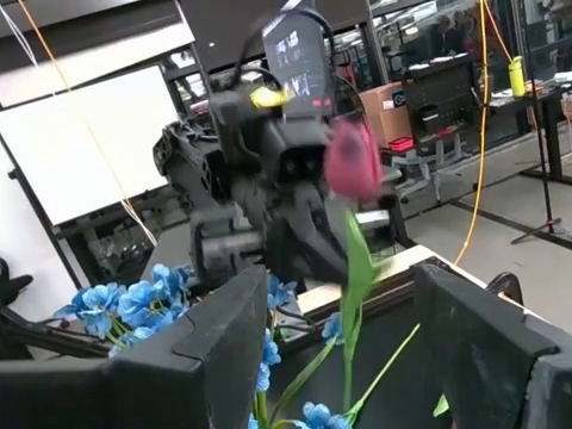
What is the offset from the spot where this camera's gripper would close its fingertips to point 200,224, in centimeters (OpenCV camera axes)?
(-7.8, -1.1, 17.1)

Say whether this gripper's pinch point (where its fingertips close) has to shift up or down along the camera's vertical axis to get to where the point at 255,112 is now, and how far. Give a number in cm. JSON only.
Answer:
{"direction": "up", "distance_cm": 10.5}

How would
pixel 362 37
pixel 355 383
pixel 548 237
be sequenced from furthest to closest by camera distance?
pixel 362 37 → pixel 548 237 → pixel 355 383

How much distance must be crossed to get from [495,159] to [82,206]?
3.694 metres

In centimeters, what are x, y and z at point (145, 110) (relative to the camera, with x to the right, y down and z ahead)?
(-104.9, -78.5, 299.0)

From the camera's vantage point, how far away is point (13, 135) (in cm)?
287.2

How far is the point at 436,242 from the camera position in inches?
106.67

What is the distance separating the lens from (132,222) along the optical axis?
3442 mm

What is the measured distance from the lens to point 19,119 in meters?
2.856

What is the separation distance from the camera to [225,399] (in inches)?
2.72

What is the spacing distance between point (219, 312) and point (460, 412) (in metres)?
0.055

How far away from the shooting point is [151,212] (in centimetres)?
329.9

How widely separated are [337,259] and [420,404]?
349mm

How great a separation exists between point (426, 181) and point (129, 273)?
2800mm

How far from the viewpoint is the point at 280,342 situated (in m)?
0.696

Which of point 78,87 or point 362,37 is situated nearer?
point 78,87

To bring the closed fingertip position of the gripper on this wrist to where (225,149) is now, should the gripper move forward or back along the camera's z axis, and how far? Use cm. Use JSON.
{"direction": "forward", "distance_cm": 24.2}

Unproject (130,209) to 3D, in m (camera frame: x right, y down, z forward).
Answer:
(-1.227, -0.042, 3.158)

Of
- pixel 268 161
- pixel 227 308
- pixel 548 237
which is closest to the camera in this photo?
pixel 227 308

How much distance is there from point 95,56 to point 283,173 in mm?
3237

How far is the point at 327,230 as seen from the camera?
28.6 centimetres

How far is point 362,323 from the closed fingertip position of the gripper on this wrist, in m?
0.625

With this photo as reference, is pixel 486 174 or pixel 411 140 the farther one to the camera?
pixel 486 174

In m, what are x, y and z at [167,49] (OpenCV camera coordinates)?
(-0.922, -1.292, 3.091)

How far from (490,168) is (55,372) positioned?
13.211 ft

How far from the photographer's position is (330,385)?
0.580 meters
